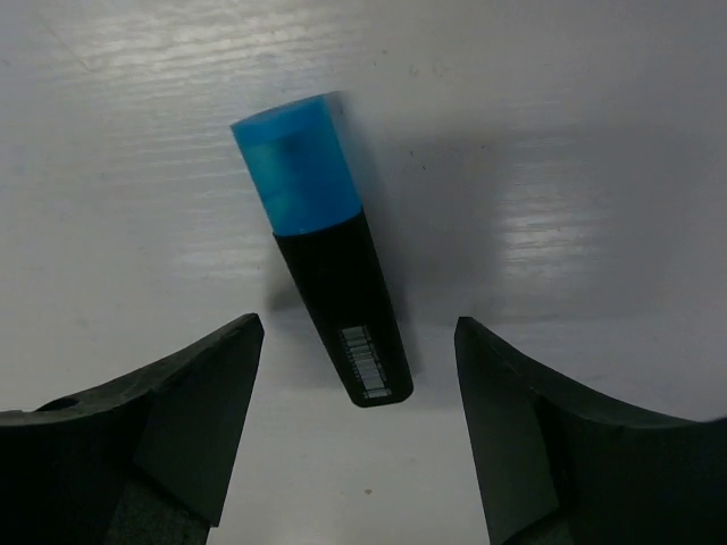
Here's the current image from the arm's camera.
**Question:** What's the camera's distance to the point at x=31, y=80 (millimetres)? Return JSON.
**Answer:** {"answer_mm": 127}

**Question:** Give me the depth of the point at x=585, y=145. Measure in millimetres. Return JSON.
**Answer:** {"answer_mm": 123}

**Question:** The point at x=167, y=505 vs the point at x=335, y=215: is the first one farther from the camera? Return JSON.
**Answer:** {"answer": false}

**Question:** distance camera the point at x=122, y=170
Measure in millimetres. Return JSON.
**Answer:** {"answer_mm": 138}

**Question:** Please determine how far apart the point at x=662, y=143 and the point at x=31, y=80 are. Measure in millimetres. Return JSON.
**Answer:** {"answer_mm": 179}

